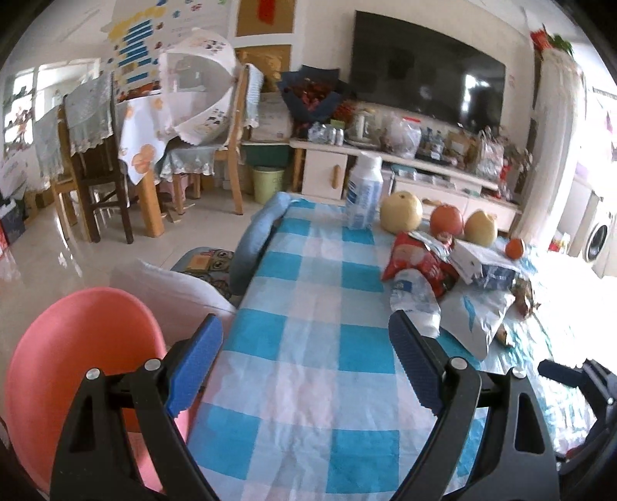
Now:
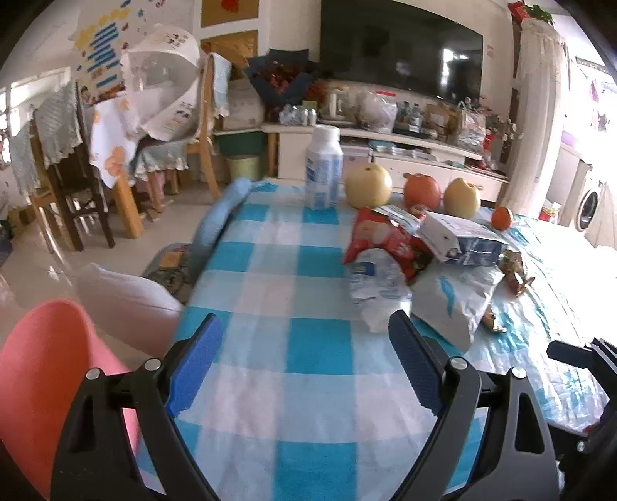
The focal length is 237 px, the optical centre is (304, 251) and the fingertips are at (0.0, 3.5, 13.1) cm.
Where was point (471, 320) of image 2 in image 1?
[488, 335]
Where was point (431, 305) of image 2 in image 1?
[456, 320]
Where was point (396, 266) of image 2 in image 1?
[428, 285]
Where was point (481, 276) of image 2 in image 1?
[496, 298]
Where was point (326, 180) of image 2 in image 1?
[366, 204]
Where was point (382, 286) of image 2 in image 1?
[416, 302]
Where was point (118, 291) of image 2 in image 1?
[166, 287]
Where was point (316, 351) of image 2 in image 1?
[363, 353]
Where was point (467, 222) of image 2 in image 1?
[487, 251]
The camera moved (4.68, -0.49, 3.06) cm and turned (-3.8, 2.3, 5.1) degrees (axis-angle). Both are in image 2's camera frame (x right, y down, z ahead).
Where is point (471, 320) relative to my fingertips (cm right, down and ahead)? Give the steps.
Match in image 1: (488, 335)
Lens distortion: too large to triangulate
Depth by eye ≈ 18.4 cm
Right of the camera ≈ 16.5 cm
Down from the camera ≈ 6.9 cm
From the fingertips = (right, down, depth) - fingertips = (16.5, 6.9, 18.4) - (0.0, 3.5, 13.1) = (16.5, 3.4, 5.3) cm
Between the fingers? no
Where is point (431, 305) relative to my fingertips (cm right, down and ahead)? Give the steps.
Match in image 1: (456, 320)
Lens distortion: too large to triangulate
Depth by eye ≈ 20.9 cm
Right of the camera ≈ 12.7 cm
Down from the camera ≈ 5.4 cm
From the fingertips = (right, down, depth) - fingertips = (12.7, 5.4, 20.9) - (0.0, 3.5, 13.1) = (12.7, 1.9, 7.8) cm
Between the fingers? no
